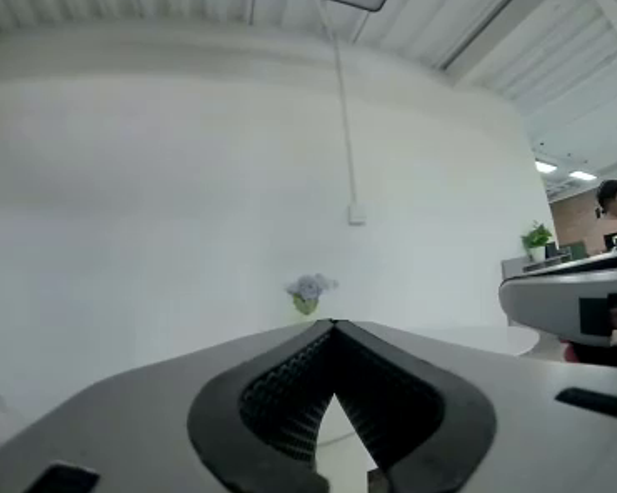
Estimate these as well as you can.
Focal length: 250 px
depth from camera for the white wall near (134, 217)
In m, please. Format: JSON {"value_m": 0.983}
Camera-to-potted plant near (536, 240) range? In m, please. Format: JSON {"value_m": 1.454}
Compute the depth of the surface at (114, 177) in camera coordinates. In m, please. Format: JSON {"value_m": 0.975}
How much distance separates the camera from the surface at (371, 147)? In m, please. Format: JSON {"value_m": 1.309}
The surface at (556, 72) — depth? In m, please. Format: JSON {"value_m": 1.369}
